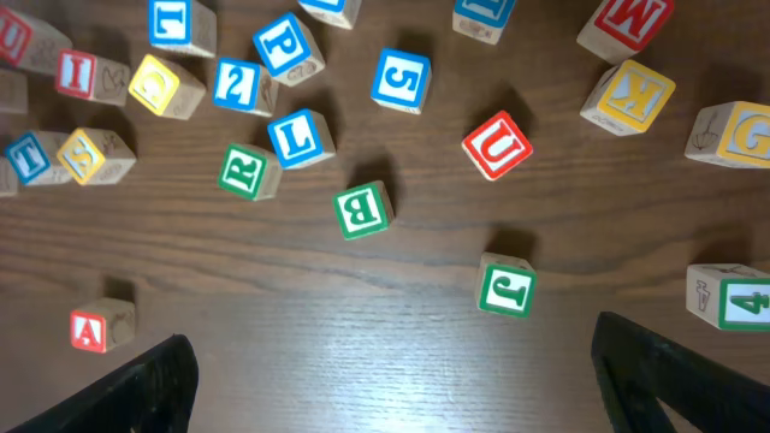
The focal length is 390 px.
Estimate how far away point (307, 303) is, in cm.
29.2
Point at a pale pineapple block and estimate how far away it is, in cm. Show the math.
Pixel: (728, 288)
Edge pixels: (727, 265), (727, 330)
Size in the image = 330 - 265 = 65 px
Physical size ≈ 3.8 cm
Depth = focal length · physical size / size in the image = 390 · 3.8 / 65 = 22.8 cm
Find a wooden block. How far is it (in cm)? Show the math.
Pixel: (102, 322)
Edge pixels: (102, 298), (102, 353)
Size in the image = 353 - 298 = 55 px
Physical size ≈ 4.3 cm
Depth = focal length · physical size / size in the image = 390 · 4.3 / 55 = 30.5 cm
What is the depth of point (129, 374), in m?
0.074
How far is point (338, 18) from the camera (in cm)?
24.2
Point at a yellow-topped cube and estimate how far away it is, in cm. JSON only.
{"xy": [728, 142], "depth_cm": 20.7}
